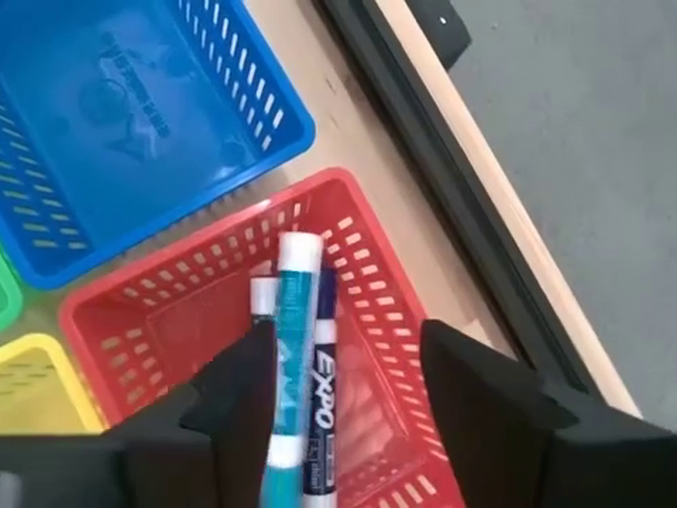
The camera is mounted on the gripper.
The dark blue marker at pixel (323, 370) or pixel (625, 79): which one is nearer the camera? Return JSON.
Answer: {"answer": "dark blue marker at pixel (323, 370)"}
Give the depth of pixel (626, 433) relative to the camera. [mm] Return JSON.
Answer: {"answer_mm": 58}
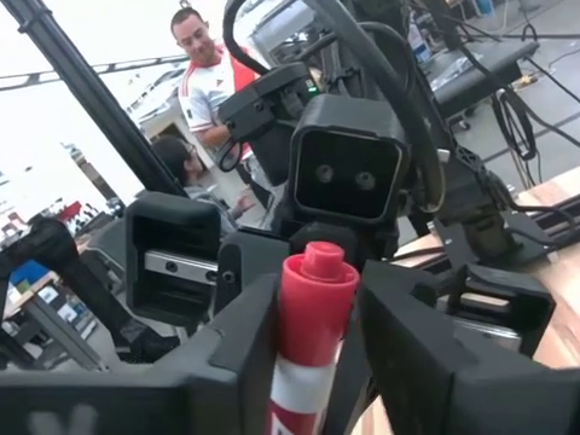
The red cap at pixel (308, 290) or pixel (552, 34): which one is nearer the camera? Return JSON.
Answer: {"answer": "red cap at pixel (308, 290)"}
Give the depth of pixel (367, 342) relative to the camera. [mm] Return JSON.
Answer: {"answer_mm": 98}
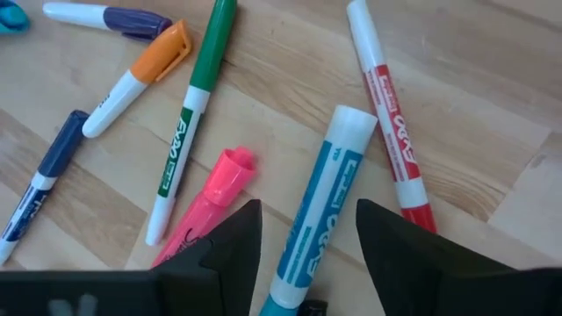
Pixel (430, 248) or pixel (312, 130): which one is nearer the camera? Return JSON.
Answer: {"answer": "pixel (430, 248)"}
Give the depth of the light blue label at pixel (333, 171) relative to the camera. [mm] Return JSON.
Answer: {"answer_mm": 117}
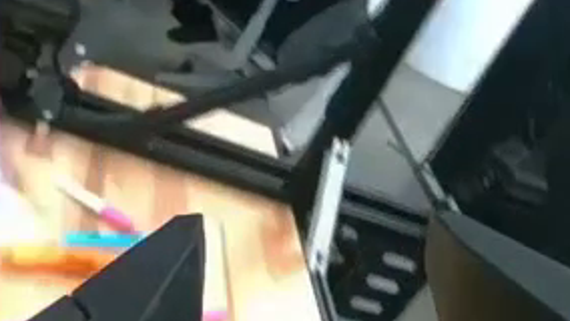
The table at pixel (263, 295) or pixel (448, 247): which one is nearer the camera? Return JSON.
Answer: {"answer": "pixel (448, 247)"}
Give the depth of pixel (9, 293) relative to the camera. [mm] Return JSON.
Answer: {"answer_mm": 497}
